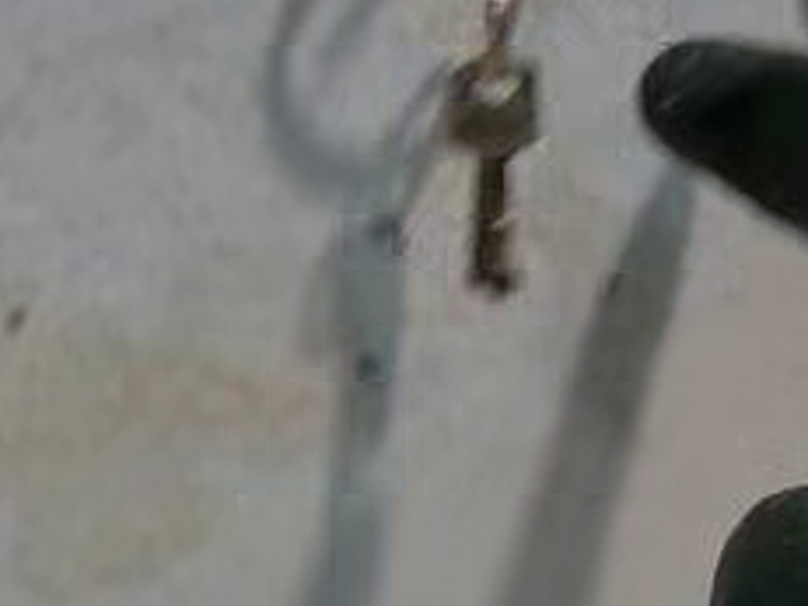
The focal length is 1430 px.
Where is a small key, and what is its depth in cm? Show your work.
Position in the image: (491, 89)
Opposite edges: (494, 54), (494, 295)
Apparent size = 295 - 54 = 241 px
Real size: about 4.3 cm
Distance from the camera = focal length * real size / apparent size = 1430 * 4.3 / 241 = 25.5 cm
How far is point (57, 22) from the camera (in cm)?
20.8
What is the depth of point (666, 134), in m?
0.221
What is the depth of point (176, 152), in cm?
22.2
